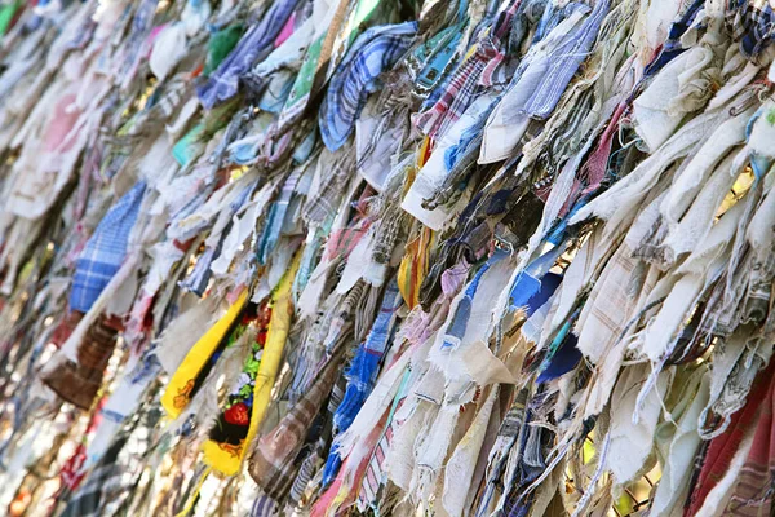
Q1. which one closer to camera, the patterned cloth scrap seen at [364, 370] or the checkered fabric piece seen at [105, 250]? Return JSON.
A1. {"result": "patterned cloth scrap"}

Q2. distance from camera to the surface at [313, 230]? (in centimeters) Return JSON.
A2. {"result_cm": 172}

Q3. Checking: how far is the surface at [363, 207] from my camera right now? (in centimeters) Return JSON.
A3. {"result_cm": 167}

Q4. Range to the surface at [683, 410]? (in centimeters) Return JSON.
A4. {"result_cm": 133}

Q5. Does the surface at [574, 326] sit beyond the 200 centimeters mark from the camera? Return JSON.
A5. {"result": false}

